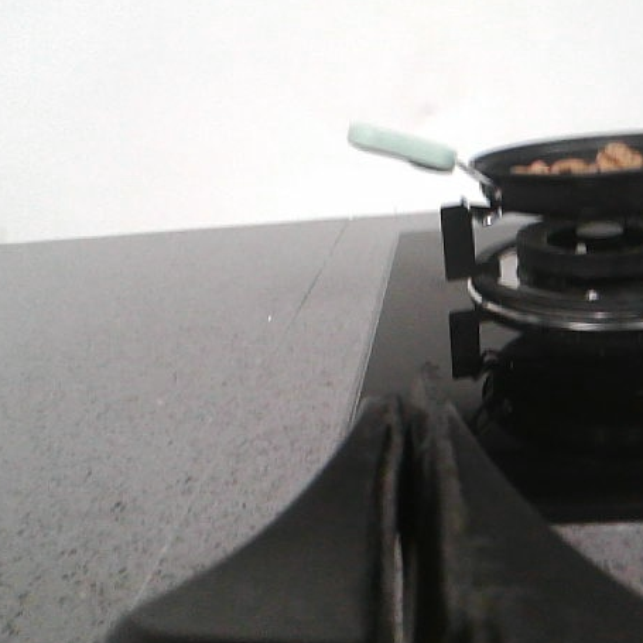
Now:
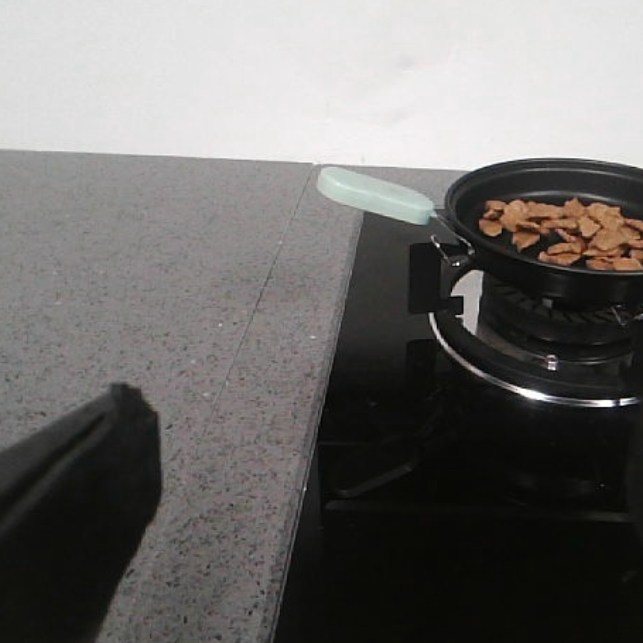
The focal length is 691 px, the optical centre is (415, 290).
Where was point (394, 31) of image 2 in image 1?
[413, 84]
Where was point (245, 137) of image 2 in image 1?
[285, 200]
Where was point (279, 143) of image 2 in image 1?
[316, 202]
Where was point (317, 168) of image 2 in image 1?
[353, 220]
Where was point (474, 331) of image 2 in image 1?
[513, 288]
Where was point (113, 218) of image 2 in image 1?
[167, 266]
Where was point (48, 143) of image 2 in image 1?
[109, 227]
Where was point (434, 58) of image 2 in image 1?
[451, 103]
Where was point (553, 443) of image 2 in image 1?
[603, 356]
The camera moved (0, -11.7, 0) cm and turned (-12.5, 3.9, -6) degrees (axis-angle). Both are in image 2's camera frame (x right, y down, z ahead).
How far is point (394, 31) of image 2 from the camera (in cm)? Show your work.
Same point in image 1: (413, 84)
Lens distortion: small
Corrected for the turn = (413, 84) rotated by (12.5, -3.9, 6) degrees = (395, -96)
Shift in y = -96 - 31 = -127 px
Pixels from centre = -96 - 290 = -386 px
Depth = (focal length * move down - pixels from centre * move ahead) / shift = (691 * (-11.7) - (-386) * 0) / (-127) = (-8084.7 - 0) / (-127) = -8084.7 / (-127) = 63.7 cm
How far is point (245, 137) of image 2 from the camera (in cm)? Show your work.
Same point in image 1: (285, 200)
Lens distortion: small
Corrected for the turn = (285, 200) rotated by (12.5, -3.9, 6) degrees = (246, 20)
Shift in y = 20 - 137 = -117 px
Pixels from centre = 20 - 290 = -270 px
Depth = (focal length * move down - pixels from centre * move ahead) / shift = (691 * (-11.7) - (-270) * 0) / (-117) = (-8084.7 - 0) / (-117) = -8084.7 / (-117) = 69.1 cm
